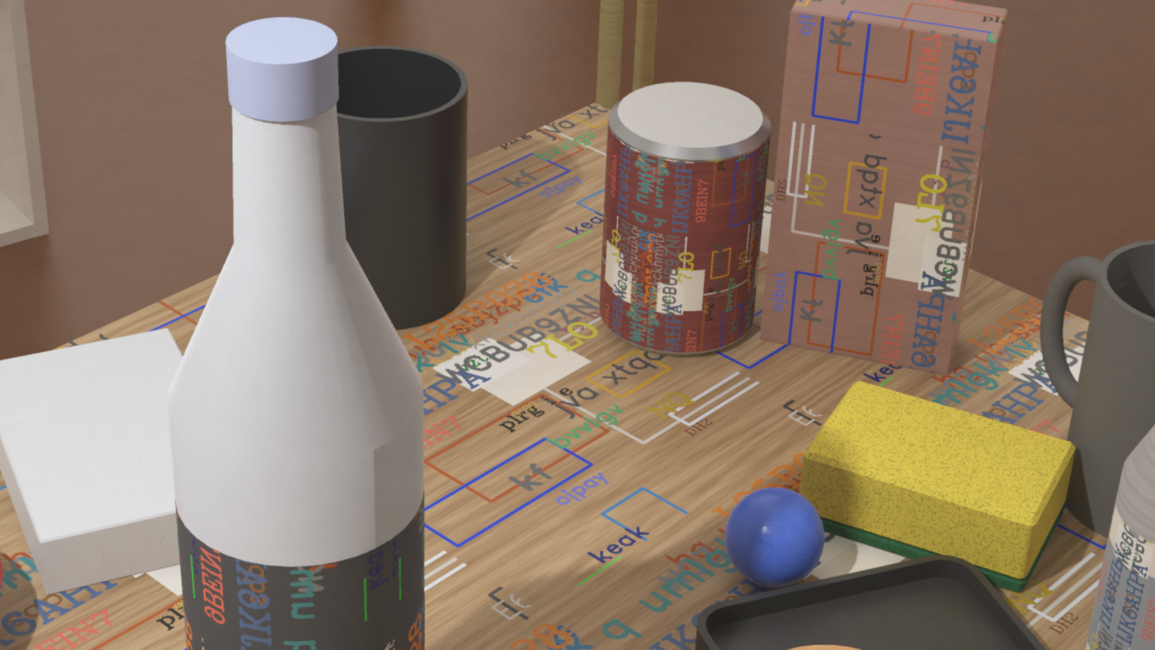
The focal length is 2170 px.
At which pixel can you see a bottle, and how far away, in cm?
(295,393), 61.4 cm

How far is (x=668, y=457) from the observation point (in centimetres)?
94.6

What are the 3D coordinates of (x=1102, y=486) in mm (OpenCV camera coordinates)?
(218, 67, 899)

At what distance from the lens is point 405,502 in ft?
2.13

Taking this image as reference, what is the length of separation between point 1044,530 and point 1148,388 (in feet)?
0.24

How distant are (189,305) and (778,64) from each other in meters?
2.24

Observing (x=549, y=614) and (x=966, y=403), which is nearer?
(x=549, y=614)

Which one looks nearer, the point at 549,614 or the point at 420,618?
the point at 420,618

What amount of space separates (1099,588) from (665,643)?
16.6cm

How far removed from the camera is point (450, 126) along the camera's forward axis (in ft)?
3.24

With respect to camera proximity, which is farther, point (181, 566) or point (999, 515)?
point (999, 515)

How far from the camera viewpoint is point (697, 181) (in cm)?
96.0

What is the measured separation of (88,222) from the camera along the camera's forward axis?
273.4cm

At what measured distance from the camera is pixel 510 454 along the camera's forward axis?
944mm

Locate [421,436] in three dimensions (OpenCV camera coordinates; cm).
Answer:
(-4.7, 3.4, 65.1)

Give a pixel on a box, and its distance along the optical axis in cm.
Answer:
(879, 176), 96.6 cm

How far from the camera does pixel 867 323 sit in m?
1.01

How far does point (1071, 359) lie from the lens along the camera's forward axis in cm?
102.4

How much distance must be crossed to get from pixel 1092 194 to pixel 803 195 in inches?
78.69
